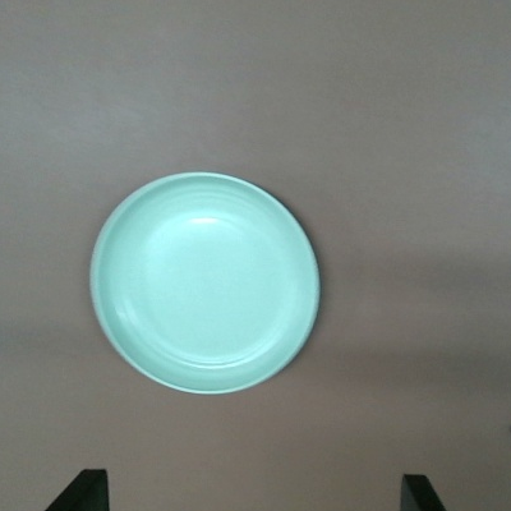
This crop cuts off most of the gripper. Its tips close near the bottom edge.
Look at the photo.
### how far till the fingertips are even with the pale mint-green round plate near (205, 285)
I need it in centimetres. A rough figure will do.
Roughly 30 centimetres

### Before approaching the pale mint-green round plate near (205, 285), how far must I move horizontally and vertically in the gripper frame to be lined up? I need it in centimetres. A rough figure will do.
Left: 7 centimetres and up: 6 centimetres

